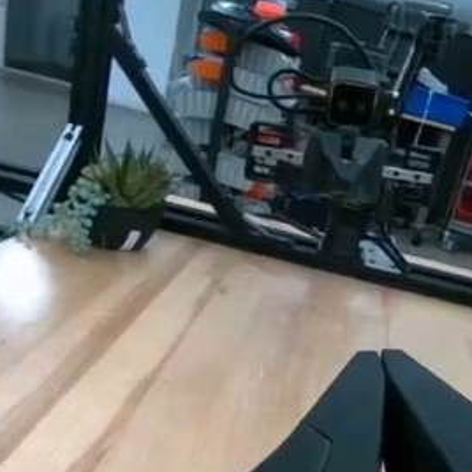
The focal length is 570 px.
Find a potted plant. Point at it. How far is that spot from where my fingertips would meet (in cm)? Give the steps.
Where the fingertips would meet: pixel (375, 372), depth: about 10.9 cm
Potted plant: pixel (110, 212), depth: about 61.1 cm
Forward = object depth - fingertip depth = 61.1 - 10.9 = 50.2 cm
Right of the fingertips: about -23.5 cm
Down from the fingertips: about -8.5 cm
Total distance = sqrt(forward^2 + right^2 + down^2) = sqrt(50.2^2 + (-23.5)^2 + (-8.5)^2) = 56.1 cm
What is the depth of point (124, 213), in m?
0.62
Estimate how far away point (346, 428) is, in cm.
7.2
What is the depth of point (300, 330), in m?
0.57
